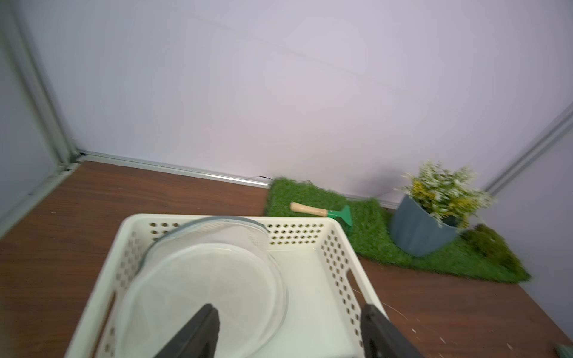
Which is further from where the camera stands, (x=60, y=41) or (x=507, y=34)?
(x=507, y=34)

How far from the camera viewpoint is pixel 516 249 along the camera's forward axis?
570 mm

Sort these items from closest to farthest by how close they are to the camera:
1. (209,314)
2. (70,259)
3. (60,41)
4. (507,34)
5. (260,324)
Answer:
(209,314)
(260,324)
(70,259)
(60,41)
(507,34)

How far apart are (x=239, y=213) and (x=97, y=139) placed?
14.19 inches

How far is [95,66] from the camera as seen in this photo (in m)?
0.376

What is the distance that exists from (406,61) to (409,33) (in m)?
0.045

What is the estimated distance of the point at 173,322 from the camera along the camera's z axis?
0.206 meters

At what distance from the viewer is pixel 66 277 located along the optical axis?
0.275 m

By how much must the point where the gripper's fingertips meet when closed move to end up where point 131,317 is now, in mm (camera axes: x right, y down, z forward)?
(-146, 57, 93)

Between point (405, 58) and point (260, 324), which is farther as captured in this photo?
point (405, 58)

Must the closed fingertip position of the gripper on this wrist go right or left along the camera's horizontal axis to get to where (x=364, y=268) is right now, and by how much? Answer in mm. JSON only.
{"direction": "right", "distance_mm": 171}

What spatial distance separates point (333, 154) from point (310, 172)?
7.9 centimetres

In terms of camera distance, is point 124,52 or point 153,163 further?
point 153,163

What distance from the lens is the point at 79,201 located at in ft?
1.181

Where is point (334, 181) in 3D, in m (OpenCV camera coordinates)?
(0.143, -0.036, 0.604)

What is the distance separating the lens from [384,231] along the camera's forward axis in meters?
0.503

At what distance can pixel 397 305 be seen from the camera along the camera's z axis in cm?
39.7

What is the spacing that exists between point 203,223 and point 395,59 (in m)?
0.471

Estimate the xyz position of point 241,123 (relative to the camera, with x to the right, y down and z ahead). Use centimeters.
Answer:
(-10.6, -15.7, 47.3)

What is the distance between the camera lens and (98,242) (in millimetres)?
320

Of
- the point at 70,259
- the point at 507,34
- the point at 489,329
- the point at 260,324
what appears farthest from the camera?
the point at 489,329

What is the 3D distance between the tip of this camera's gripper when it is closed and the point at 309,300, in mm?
279

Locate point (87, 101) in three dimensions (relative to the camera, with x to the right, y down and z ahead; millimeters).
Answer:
(-406, -180, 410)

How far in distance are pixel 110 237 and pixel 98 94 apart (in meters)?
0.280

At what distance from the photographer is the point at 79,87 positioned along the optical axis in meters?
0.394

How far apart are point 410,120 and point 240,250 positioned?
50.5 cm

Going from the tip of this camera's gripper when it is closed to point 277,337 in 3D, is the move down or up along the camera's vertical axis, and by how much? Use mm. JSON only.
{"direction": "down", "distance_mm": 143}
